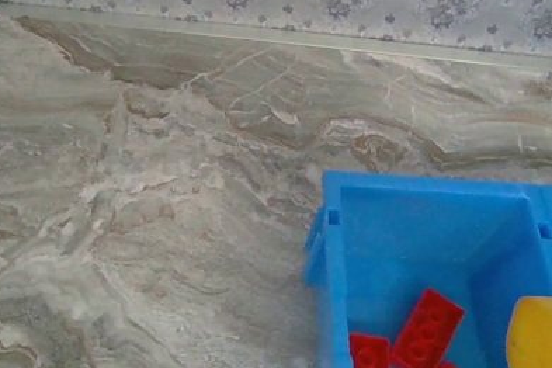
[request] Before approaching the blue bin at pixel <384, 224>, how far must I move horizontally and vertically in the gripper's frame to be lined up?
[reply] 0.118 m right / 0.176 m down
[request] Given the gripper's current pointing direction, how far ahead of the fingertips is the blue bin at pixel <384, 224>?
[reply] approximately 0.276 m
